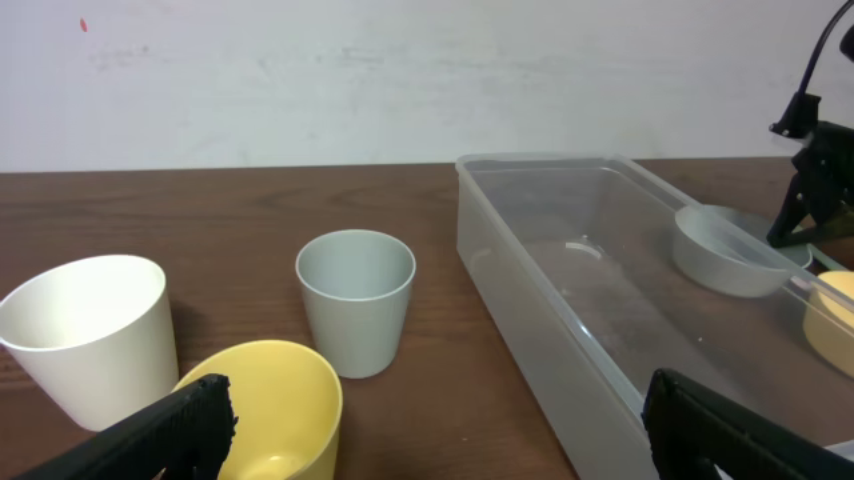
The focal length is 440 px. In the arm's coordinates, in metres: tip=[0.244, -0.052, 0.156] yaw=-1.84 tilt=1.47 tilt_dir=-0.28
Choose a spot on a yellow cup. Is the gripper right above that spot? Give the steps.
Yellow cup: at (286, 395)
Going straight down, the gripper lands: below the image
Gap right in the image ~ -0.063 m
Gap up in the image ~ 0.090 m
Image right, in the arm's axes = (cos(yaw), sin(yaw)) = (cos(-1.84), sin(-1.84)) = (-0.266, -0.964)
Image up, in the arm's axes = (-sin(yaw), cos(yaw)) = (0.964, -0.266)
Move = gap right * image right + gap up * image up = -0.063 * (-0.266, -0.964) + 0.090 * (0.964, -0.266) = (0.104, 0.037) m
Goal = tip + move = (0.244, -0.052) + (0.104, 0.037) = (0.348, -0.015) m
Distance to move = sqrt(0.104**2 + 0.037**2) = 0.110 m
Lined up (within 0.02 m)? 0.110 >= 0.02, so no
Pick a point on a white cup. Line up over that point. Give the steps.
White cup: at (90, 352)
Going straight down, the gripper lands: below the image
Gap right in the image ~ -0.160 m
Gap up in the image ~ 0.090 m
Image right, in the arm's axes = (cos(yaw), sin(yaw)) = (cos(-1.84), sin(-1.84)) = (-0.266, -0.964)
Image up, in the arm's axes = (-sin(yaw), cos(yaw)) = (0.964, -0.266)
Move = gap right * image right + gap up * image up = -0.160 * (-0.266, -0.964) + 0.090 * (0.964, -0.266) = (0.129, 0.130) m
Goal = tip + move = (0.244, -0.052) + (0.129, 0.130) = (0.373, 0.078) m
Distance to move = sqrt(0.129**2 + 0.130**2) = 0.183 m
Lined up before moving (within 0.02 m)? 0.183 >= 0.02, so no
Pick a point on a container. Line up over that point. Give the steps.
Container: at (603, 315)
Going straight down, the gripper lands: below the image
Gap right in the image ~ 0.173 m
Gap up in the image ~ 0.226 m
Image right, in the arm's axes = (cos(yaw), sin(yaw)) = (cos(-1.84), sin(-1.84)) = (-0.266, -0.964)
Image up, in the arm's axes = (-sin(yaw), cos(yaw)) = (0.964, -0.266)
Move = gap right * image right + gap up * image up = 0.173 * (-0.266, -0.964) + 0.226 * (0.964, -0.266) = (0.172, -0.227) m
Goal = tip + move = (0.244, -0.052) + (0.172, -0.227) = (0.416, -0.279) m
Distance to move = sqrt(0.172**2 + (-0.227)**2) = 0.285 m
Lined up before moving (within 0.02 m)? 0.285 >= 0.02, so no
